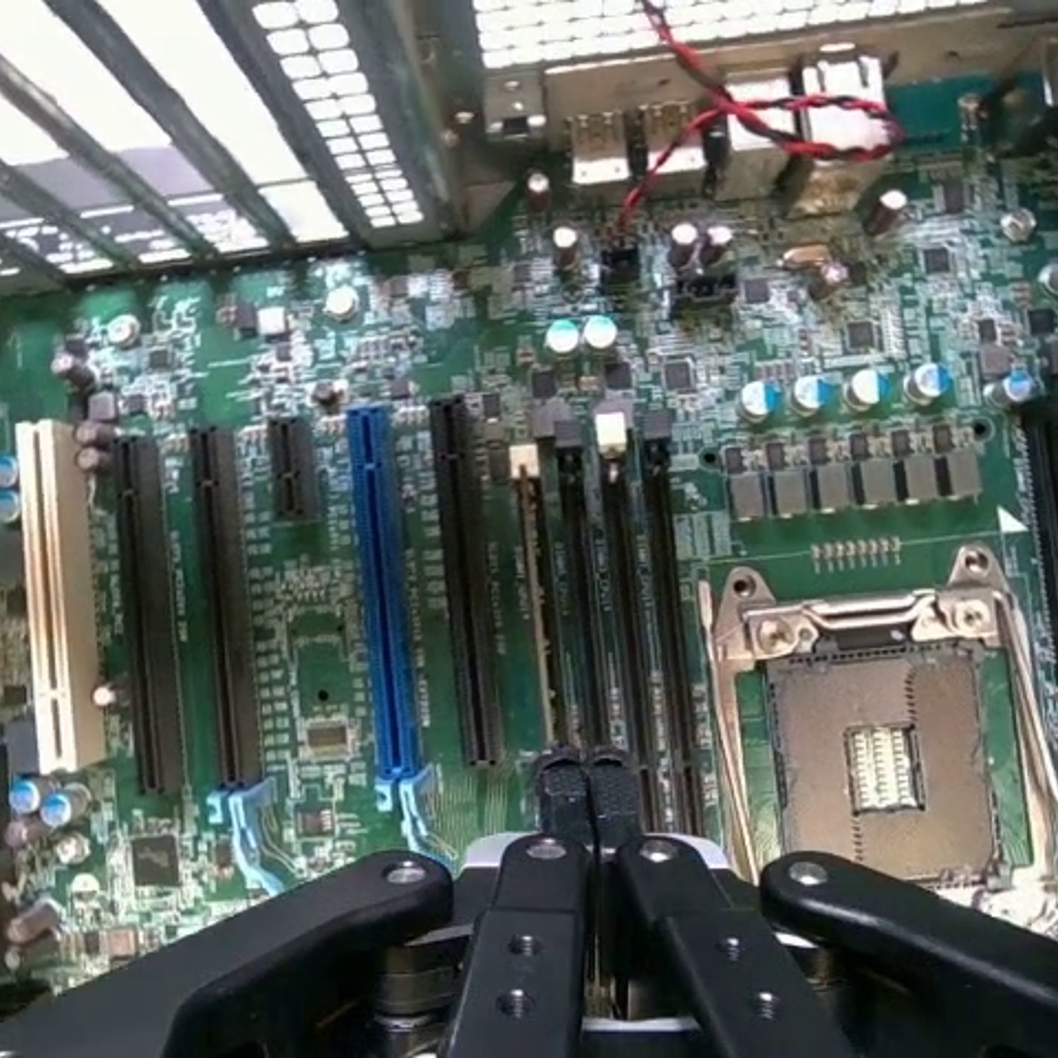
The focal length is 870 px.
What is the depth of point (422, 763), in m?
0.215
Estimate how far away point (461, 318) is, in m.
0.223
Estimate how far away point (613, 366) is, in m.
0.219
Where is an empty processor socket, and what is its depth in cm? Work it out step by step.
Position in the image: (884, 752)
Edge pixels: (778, 779), (984, 756)
Apparent size = sqrt((984 - 778)**2 + (779 - 756)**2) = 207 px
Real size ~ 4.9 cm
Depth = focal length * real size / apparent size = 870 * 4.9 / 207 = 20.6 cm
